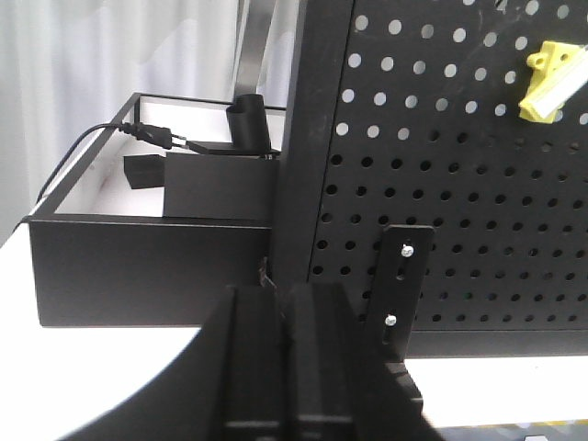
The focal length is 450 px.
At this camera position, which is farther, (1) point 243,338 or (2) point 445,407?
(2) point 445,407

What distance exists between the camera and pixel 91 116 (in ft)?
3.012

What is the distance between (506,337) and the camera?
29.2cm

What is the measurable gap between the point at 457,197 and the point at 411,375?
11.3 centimetres

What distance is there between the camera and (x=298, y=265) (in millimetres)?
246

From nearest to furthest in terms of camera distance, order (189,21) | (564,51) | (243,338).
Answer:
(243,338) < (564,51) < (189,21)

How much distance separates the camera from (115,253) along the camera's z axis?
0.261 metres

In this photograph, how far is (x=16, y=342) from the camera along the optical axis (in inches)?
10.33

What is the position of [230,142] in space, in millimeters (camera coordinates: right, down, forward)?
(-72, -80, 616)

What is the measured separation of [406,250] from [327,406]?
0.185 m

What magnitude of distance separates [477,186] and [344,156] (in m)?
0.076

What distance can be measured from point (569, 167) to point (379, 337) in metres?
0.140

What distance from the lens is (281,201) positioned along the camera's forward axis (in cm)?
23.1

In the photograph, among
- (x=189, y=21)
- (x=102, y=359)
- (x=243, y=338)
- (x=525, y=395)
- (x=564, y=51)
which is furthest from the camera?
(x=189, y=21)

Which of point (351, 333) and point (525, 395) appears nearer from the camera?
point (351, 333)

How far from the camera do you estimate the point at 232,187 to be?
0.911ft

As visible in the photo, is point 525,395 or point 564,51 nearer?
point 564,51

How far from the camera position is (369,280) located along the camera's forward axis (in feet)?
0.843

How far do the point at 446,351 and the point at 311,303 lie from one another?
0.223 m

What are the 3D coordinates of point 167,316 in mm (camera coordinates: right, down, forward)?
(-72, 72, 284)

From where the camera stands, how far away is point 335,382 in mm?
77

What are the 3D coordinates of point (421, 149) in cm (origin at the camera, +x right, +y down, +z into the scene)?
(6.9, -2.6, 22.9)

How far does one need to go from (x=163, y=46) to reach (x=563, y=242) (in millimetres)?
822
